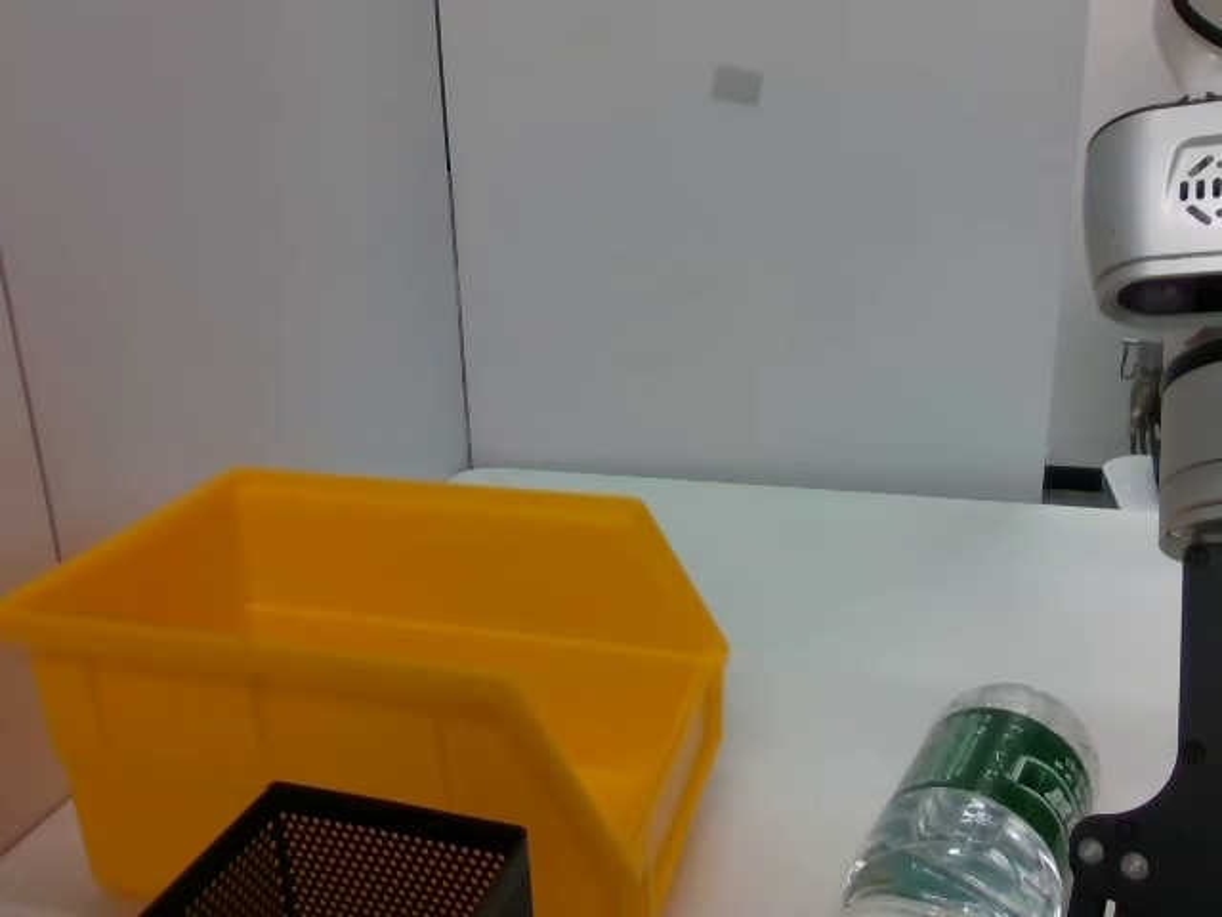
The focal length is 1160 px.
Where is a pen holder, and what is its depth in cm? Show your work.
Location: (346, 870)
Edges: (207, 850), (527, 850)
Apparent size = 527 - 207 = 320 px
Real size: about 7.6 cm
Depth = focal length * real size / apparent size = 1160 * 7.6 / 320 = 27.6 cm
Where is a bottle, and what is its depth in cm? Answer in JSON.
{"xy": [974, 812], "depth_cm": 36.4}
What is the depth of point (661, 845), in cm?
37.7
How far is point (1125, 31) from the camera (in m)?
2.215
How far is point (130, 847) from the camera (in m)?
0.405
